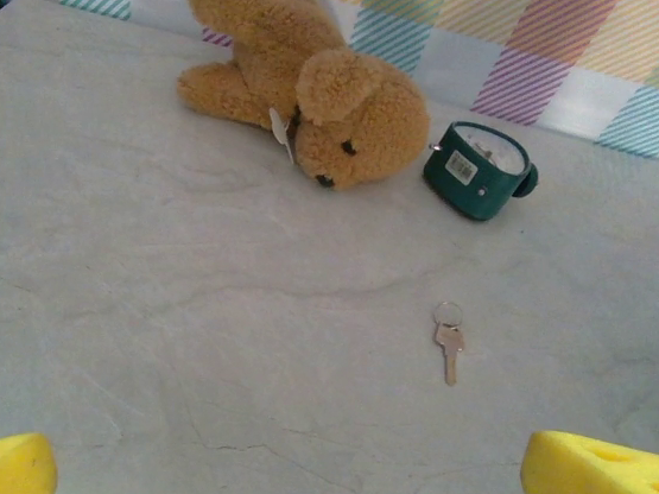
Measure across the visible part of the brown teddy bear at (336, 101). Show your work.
Actual size ≈ 22.8 cm
Endpoints: (196, 18), (419, 151)
Apparent size = √((419 - 196)² + (151 - 18)²) = 260 px
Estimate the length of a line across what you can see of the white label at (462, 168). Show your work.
Actual size ≈ 2.8 cm
Endpoints: (449, 158), (472, 177)
Apparent size = √((472 - 449)² + (177 - 158)²) = 30 px
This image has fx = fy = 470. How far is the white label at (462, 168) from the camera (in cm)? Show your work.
Depth = focal length · actual size / apparent size = 470 · 2.8 / 30 = 43.9 cm
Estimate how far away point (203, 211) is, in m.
0.39
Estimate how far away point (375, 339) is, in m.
0.34
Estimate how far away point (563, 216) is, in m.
0.48
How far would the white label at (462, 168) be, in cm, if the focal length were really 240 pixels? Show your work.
Depth = focal length · actual size / apparent size = 240 · 2.8 / 30 = 22.4 cm
